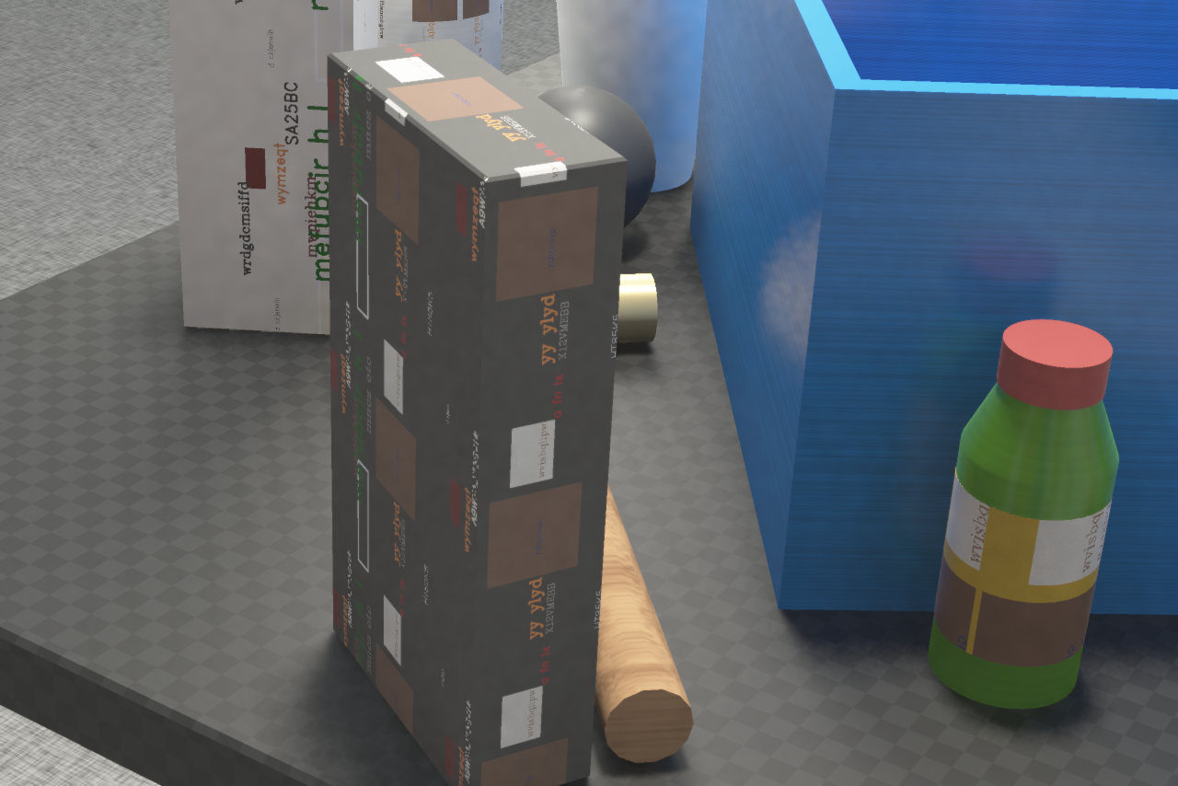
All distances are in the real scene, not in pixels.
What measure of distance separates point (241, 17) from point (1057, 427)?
13.28 inches

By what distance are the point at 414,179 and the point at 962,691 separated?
9.13 inches

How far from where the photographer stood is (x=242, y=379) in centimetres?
75.8

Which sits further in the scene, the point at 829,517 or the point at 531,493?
the point at 829,517

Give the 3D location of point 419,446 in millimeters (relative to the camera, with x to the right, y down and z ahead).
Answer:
(-44, 14, 528)

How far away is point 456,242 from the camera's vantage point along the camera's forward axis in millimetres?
483

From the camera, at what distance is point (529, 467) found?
1.654 feet

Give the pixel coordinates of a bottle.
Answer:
(1027, 521)

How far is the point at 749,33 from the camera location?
730 millimetres

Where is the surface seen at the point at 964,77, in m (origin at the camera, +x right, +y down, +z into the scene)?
(0.159, -0.133, 0.870)

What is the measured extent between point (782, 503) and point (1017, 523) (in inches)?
3.43

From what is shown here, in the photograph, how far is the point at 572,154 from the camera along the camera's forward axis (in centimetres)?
47.8

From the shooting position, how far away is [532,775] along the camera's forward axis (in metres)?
0.55

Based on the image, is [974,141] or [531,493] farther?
[974,141]

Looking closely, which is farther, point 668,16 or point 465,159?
point 668,16

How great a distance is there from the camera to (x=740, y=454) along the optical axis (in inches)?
28.61

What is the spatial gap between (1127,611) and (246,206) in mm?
350

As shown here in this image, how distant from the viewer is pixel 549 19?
395.3 centimetres
